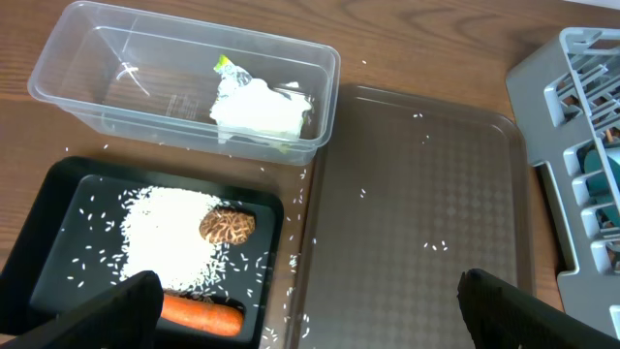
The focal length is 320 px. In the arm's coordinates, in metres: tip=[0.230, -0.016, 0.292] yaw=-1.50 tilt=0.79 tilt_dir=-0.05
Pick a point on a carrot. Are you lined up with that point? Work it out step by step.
Carrot: at (216, 319)
Spot straight below the gripper: (280, 283)
Error right in the picture ~ -0.068 m
Error up in the picture ~ -0.036 m
Picture right, in the arm's axes = (cos(yaw), sin(yaw)) = (cos(-1.50), sin(-1.50)) = (0.071, -0.997)
Picture up, in the arm's axes = (-sin(yaw), cos(yaw)) = (0.997, 0.071)
Move = error right * picture right + error up * picture up = -0.068 * (0.071, -0.997) + (-0.036) * (0.997, 0.071) = (-0.041, 0.065) m
Goal = tip + move = (0.230, -0.016) + (-0.041, 0.065) = (0.189, 0.049) m
Length of the move = sqrt((-0.041)**2 + 0.065**2) = 0.077 m
Lined up (within 0.02 m)? 0.077 >= 0.02, so no
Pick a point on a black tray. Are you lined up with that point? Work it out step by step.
Black tray: at (40, 295)
Spot straight below the gripper: (280, 283)
Error right in the picture ~ -0.263 m
Error up in the picture ~ -0.014 m
Picture right, in the arm's axes = (cos(yaw), sin(yaw)) = (cos(-1.50), sin(-1.50)) = (0.071, -0.997)
Picture up, in the arm's axes = (-sin(yaw), cos(yaw)) = (0.997, 0.071)
Move = error right * picture right + error up * picture up = -0.263 * (0.071, -0.997) + (-0.014) * (0.997, 0.071) = (-0.033, 0.261) m
Goal = tip + move = (0.230, -0.016) + (-0.033, 0.261) = (0.197, 0.245) m
Length of the move = sqrt((-0.033)**2 + 0.261**2) = 0.263 m
Lined up (within 0.02 m)? 0.263 >= 0.02, so no
